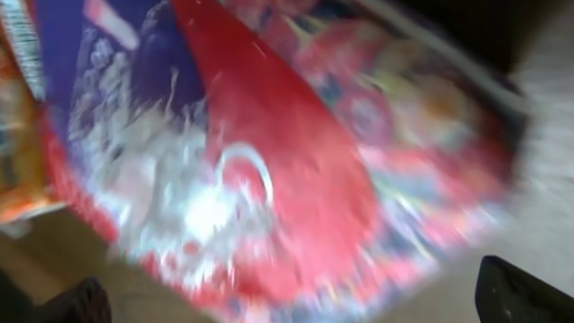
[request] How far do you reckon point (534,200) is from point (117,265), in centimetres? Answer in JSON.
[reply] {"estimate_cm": 28.2}
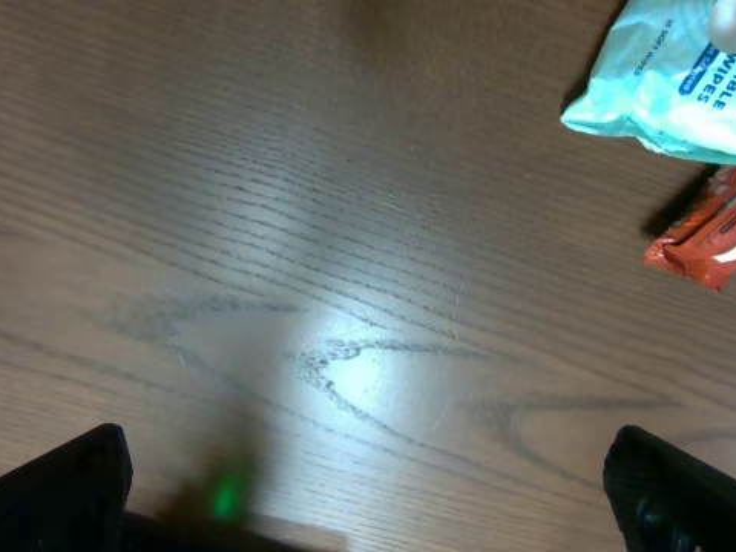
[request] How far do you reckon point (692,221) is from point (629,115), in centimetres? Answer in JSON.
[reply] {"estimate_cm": 6.4}
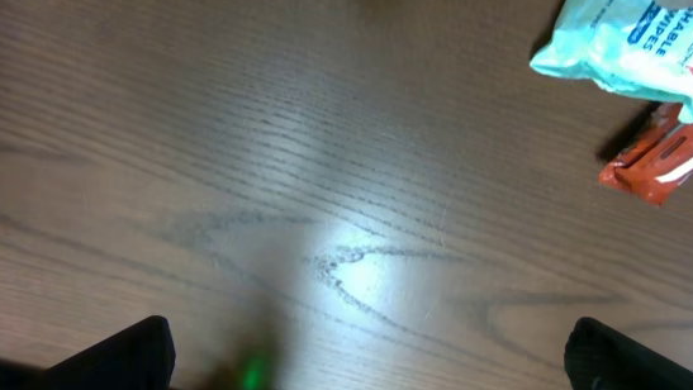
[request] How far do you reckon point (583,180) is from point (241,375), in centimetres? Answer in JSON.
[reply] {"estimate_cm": 29.1}
